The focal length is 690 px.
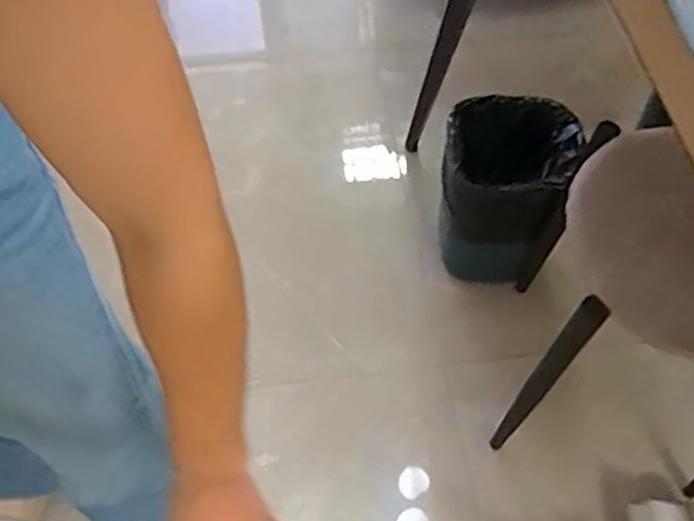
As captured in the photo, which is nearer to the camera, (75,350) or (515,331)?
(75,350)

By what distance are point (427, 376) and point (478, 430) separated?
128 mm

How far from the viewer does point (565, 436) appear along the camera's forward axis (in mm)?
1134

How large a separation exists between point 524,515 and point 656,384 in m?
0.331

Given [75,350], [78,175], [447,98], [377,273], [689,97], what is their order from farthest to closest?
[447,98] > [377,273] > [75,350] > [689,97] > [78,175]

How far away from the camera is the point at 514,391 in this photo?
1192 millimetres

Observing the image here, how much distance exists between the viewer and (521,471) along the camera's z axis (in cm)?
110.7

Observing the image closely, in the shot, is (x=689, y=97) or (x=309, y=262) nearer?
(x=689, y=97)

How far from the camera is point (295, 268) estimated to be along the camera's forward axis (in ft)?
4.343

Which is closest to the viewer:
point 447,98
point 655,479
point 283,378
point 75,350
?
point 75,350

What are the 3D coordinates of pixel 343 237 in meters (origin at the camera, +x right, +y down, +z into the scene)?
(-0.006, -0.046, 1.374)

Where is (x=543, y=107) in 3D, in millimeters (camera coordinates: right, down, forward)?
(329, -256, 1155)

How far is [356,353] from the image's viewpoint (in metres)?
1.252

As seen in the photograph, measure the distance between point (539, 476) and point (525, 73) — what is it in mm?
896

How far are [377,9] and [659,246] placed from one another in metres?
1.945

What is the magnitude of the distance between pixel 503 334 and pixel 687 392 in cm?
31.3

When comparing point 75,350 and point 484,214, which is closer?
point 75,350

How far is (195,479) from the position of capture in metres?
0.464

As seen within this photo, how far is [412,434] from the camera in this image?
3.825ft

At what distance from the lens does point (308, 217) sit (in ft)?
4.564

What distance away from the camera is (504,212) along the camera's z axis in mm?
1092

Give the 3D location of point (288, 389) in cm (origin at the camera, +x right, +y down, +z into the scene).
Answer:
(-10.1, 22.3, 119.6)

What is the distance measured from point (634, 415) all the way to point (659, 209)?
0.490 m
